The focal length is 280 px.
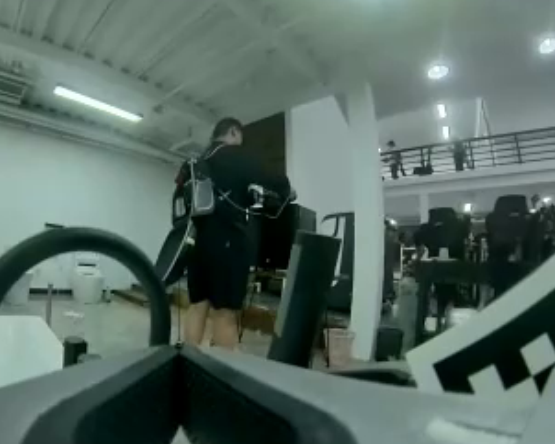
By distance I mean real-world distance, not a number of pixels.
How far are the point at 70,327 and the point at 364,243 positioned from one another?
9.819ft

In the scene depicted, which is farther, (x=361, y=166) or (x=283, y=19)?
(x=361, y=166)

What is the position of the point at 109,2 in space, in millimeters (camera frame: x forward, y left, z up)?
(1663, 1285, 1937)

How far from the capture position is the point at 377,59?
2827 mm

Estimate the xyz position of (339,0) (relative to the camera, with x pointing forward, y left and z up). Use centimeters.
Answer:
(206.1, -65.3, 182.6)

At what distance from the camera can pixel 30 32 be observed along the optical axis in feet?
5.358

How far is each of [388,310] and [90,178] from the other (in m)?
4.452

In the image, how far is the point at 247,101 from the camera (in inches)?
137.83

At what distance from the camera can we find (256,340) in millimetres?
2842

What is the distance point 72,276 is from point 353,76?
14.235 ft

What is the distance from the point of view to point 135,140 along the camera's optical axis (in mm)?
4137

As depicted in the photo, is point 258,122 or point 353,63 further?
point 258,122

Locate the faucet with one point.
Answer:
(72, 239)

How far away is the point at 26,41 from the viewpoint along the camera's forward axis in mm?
1650

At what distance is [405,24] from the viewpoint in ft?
7.676

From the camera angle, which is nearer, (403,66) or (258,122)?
(403,66)

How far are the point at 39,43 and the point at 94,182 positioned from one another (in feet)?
7.673

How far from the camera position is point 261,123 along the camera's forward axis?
4086 millimetres
